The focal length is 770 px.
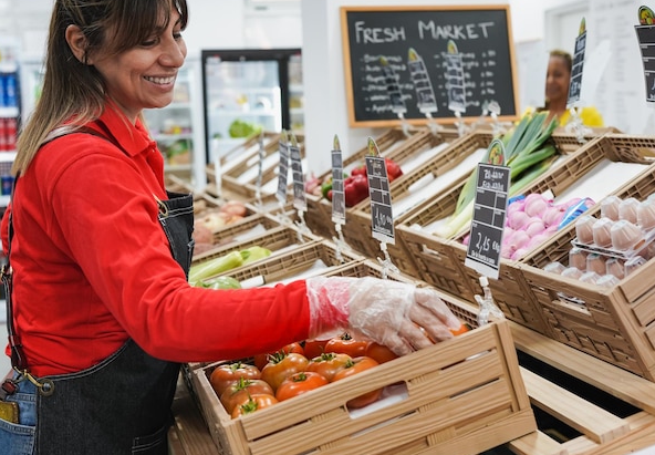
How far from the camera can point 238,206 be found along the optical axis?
153 inches

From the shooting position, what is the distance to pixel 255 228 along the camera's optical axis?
11.5 ft

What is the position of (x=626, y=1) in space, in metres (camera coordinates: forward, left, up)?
(7.13, -2.78, 2.09)

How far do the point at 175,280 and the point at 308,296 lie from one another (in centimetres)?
23

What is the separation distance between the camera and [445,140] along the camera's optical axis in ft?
11.5

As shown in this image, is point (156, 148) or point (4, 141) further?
point (4, 141)

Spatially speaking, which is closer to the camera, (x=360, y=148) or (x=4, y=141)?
(x=360, y=148)

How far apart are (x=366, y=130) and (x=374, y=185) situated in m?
2.39

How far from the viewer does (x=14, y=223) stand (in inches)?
59.4

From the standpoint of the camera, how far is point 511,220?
86.3 inches

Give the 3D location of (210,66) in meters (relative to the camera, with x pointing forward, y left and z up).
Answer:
(9.46, 1.44, 1.98)

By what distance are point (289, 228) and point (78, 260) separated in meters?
1.72

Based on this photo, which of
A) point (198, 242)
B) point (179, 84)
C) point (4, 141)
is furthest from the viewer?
point (179, 84)

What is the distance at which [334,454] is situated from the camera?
132 centimetres

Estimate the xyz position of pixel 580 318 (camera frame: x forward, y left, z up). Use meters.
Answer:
(1.64, -0.54, -0.19)

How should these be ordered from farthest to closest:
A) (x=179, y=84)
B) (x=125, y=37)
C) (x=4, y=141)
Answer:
(x=179, y=84) → (x=4, y=141) → (x=125, y=37)

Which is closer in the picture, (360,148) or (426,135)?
(426,135)

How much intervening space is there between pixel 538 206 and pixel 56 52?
52.3 inches

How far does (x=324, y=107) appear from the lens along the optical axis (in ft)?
14.1

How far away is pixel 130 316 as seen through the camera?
1247mm

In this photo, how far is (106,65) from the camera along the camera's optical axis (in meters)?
1.51

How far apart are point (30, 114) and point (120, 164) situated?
419 mm

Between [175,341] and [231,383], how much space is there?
339 mm
